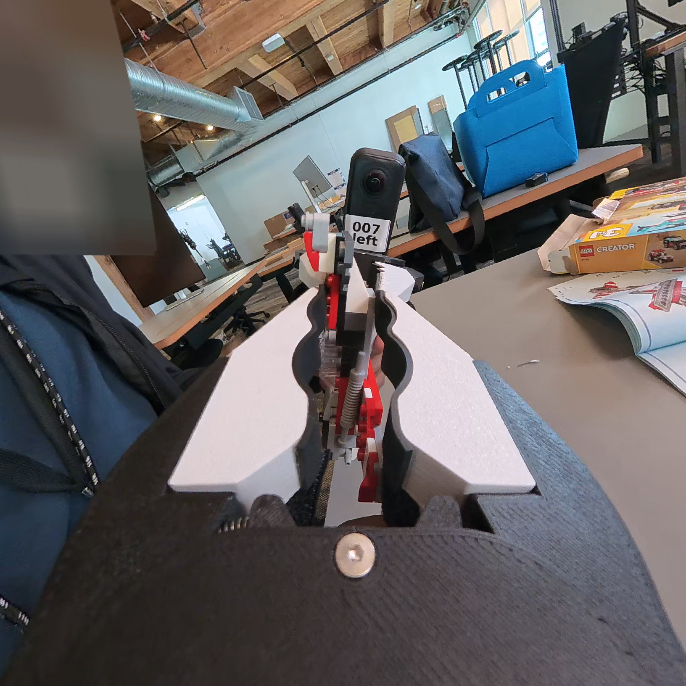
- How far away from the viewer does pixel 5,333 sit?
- 23.8 cm
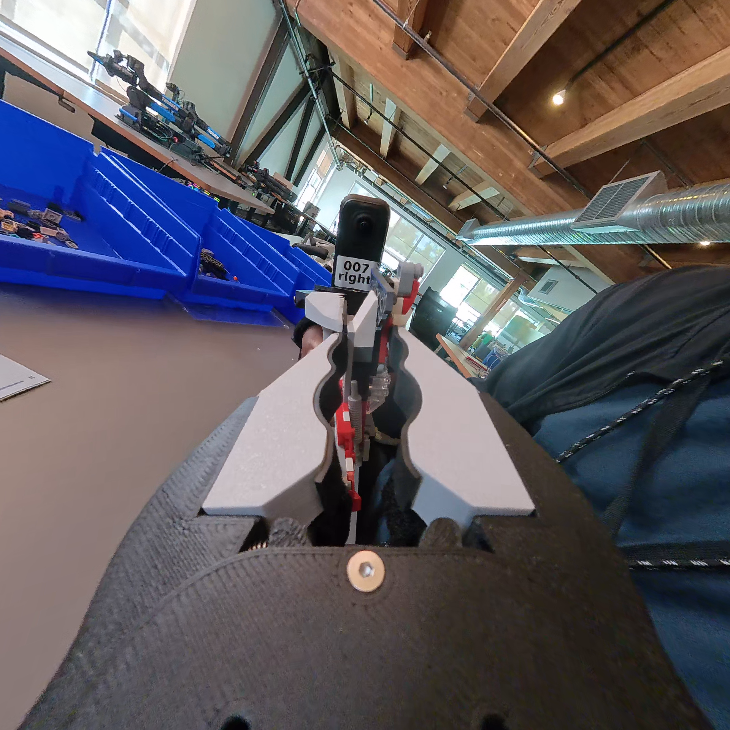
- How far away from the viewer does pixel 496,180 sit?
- 450.7 cm
